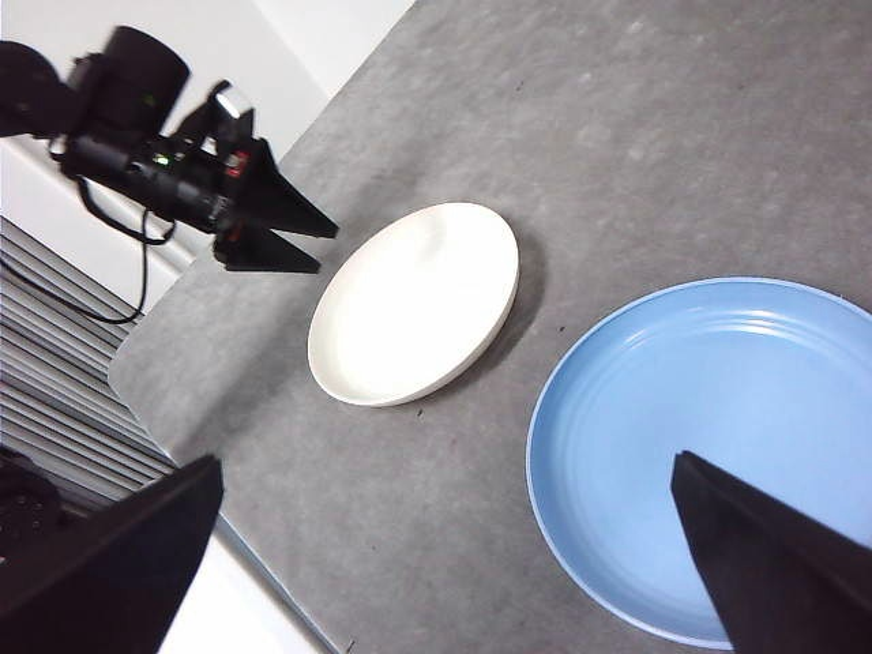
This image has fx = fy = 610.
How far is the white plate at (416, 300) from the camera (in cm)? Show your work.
Actual span: about 19.6 cm
Edge pixels: (328, 393), (503, 218)
Span in pixels = sqrt((503 - 328)^2 + (393 - 218)^2) = 247 px
Depth = focal length * actual span / span in pixels = 610 * 19.6 / 247 = 48.4 cm
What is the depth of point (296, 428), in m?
0.52
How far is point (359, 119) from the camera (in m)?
0.77
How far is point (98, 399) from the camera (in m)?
1.35
